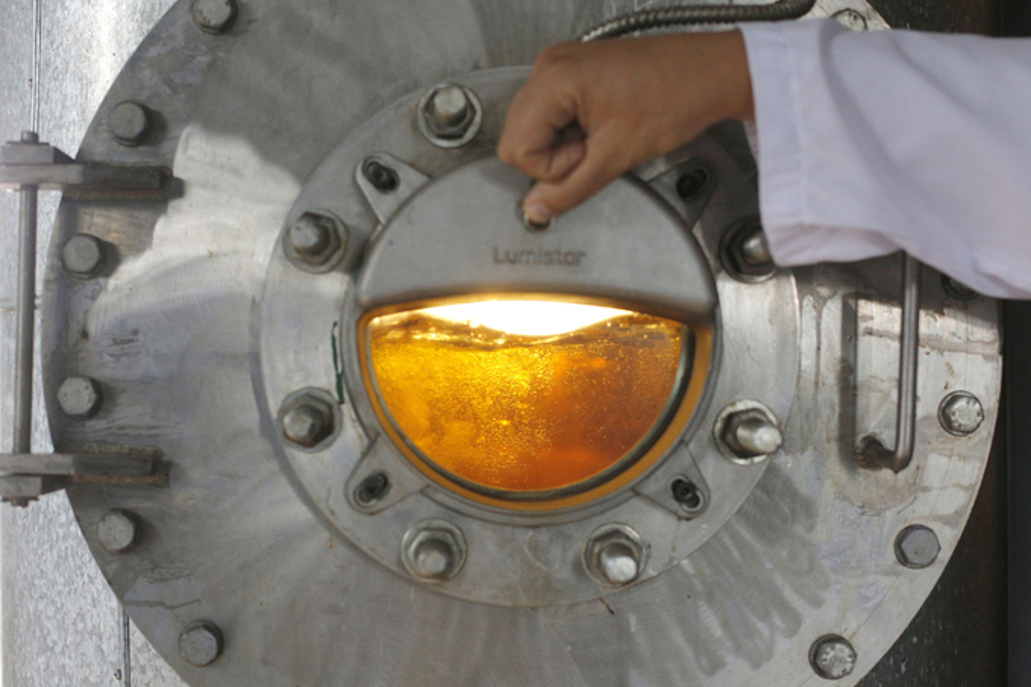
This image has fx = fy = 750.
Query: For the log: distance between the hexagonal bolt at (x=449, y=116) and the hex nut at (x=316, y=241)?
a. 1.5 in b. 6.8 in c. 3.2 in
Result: c. 3.2 in
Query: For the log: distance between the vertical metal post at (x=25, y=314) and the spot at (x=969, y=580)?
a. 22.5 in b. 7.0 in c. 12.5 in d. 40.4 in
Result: a. 22.5 in
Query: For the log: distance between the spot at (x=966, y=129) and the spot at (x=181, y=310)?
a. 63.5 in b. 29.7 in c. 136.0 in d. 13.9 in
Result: d. 13.9 in
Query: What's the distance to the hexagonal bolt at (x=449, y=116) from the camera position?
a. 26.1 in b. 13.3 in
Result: b. 13.3 in
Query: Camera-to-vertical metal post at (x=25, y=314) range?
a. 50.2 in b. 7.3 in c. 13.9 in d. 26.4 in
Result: c. 13.9 in
